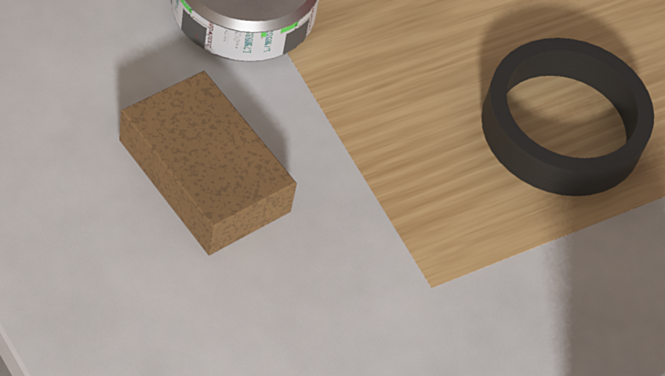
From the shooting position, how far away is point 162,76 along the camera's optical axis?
955 mm

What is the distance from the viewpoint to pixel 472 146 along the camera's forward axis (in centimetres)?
95.6

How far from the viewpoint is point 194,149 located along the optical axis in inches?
35.18

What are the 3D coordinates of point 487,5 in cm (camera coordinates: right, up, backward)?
(9.3, 11.0, -101.8)

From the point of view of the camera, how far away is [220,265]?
35.03 inches

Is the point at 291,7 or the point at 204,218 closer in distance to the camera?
the point at 204,218

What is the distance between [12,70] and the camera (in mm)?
942

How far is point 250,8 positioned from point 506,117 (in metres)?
0.156

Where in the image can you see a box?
(206, 162)

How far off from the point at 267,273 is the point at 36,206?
0.418ft

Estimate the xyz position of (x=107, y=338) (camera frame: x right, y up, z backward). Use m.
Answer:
(-0.114, -0.076, -0.856)

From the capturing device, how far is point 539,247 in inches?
36.40

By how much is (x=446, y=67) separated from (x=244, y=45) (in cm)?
12.2

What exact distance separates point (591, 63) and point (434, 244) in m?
0.154

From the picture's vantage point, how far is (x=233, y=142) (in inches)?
35.41

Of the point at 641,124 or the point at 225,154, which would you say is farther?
the point at 641,124

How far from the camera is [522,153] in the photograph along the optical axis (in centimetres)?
93.2
